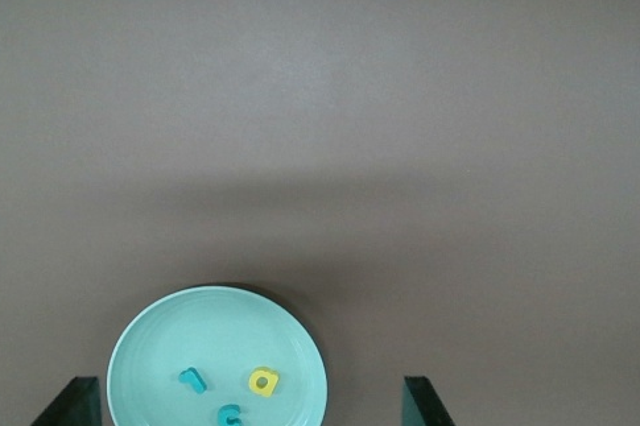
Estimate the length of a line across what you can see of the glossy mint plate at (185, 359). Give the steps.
Real size ~ 19.8 cm
Opposite edges: (107, 388), (326, 388)
Size in the image = 326 - 107 = 219 px
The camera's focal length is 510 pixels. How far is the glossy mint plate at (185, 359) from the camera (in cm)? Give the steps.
Distance = focal length * real size / size in the image = 510 * 19.8 / 219 = 46.1 cm
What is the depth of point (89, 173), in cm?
45.6
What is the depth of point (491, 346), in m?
0.48
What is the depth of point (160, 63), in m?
0.44
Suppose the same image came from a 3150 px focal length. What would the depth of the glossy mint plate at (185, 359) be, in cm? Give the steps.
Distance = focal length * real size / size in the image = 3150 * 19.8 / 219 = 284.8 cm
